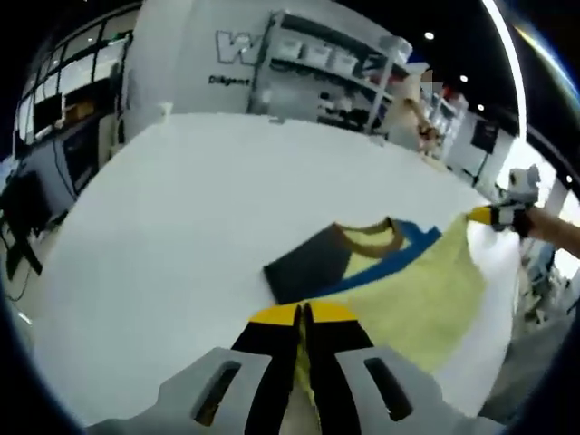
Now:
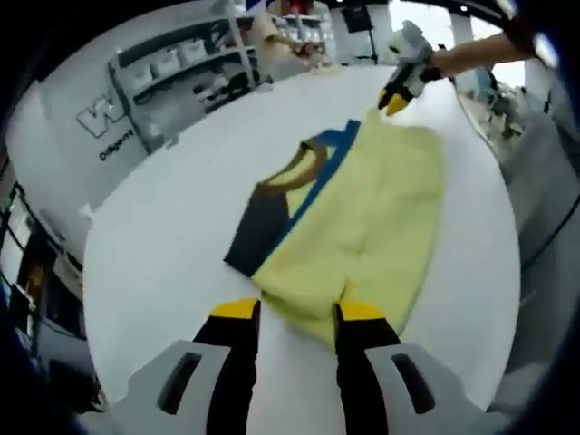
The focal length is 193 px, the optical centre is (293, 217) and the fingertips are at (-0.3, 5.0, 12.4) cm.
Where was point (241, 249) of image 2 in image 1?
[286, 269]
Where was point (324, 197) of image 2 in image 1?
[382, 282]
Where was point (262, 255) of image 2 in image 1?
[301, 293]
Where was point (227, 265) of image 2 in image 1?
[263, 276]
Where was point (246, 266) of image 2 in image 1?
[280, 293]
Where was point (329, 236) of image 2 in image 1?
[368, 317]
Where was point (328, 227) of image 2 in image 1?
[370, 312]
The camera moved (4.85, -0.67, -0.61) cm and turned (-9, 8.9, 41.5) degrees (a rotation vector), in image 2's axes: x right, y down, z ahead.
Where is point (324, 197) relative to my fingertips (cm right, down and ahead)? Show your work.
Match in image 1: (382, 282)
Lens distortion: too large to triangulate
Estimated depth ≈ 22.3 cm
Right of the camera = (x − centre x) × depth / focal length = (324 − 293) × 22.3 / 193 = 3.6 cm
Down from the camera = (y − centre y) × depth / focal length = (197 − 217) × 22.3 / 193 = -2.3 cm
Offset = (right, down, depth) − fingertips = (3.6, -2.3, 22.3) − (-0.3, 5.0, 12.4) = (3.9, -7.3, 9.9) cm
Between the fingers? no
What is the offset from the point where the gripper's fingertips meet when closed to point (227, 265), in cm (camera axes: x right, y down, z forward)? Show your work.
Match in image 1: (263, 276)
Lens distortion: too large to triangulate
Estimated depth ≈ 20.1 cm
Right of the camera ≈ -7.4 cm
Down from the camera ≈ 5.4 cm
Offset = (right, down, depth) − fingertips = (-7.4, 5.4, 20.1) − (-0.3, 5.0, 12.4) = (-7.1, 0.4, 7.7) cm
Between the fingers? no
